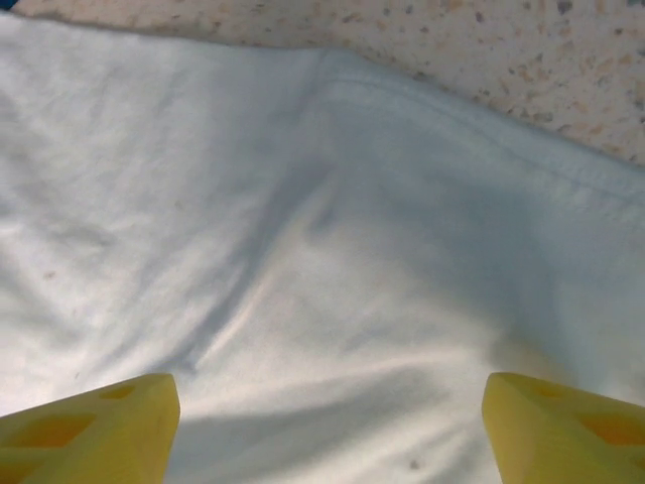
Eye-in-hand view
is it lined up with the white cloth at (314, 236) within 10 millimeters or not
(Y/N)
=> N
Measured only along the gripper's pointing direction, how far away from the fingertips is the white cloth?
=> 44 millimeters
